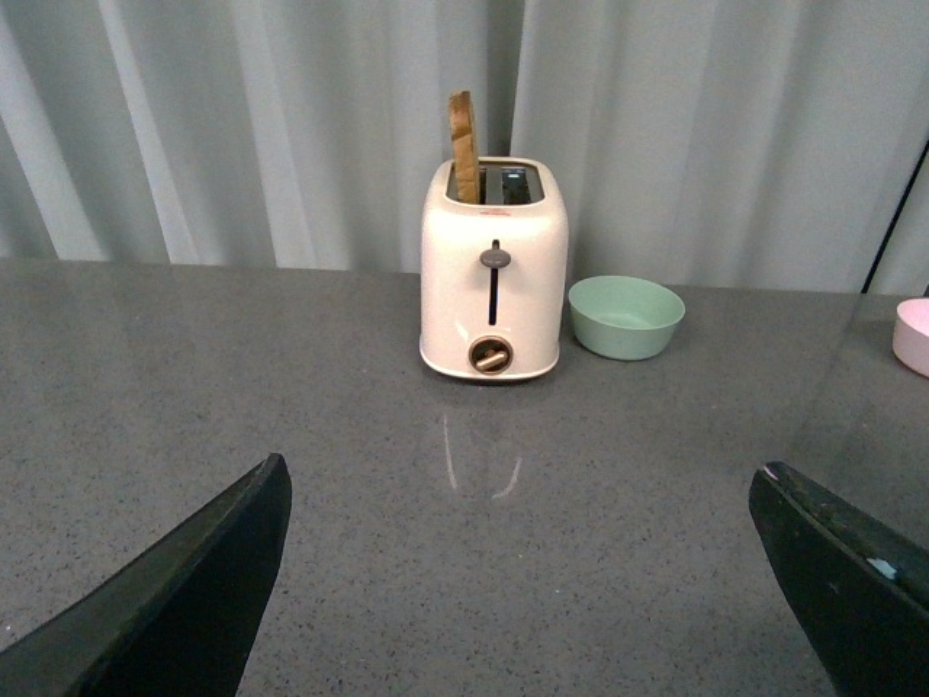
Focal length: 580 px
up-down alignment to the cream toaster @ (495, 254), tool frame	0.09 m down
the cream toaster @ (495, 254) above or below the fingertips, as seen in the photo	above
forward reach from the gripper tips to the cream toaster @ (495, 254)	0.36 m
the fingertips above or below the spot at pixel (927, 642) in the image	above
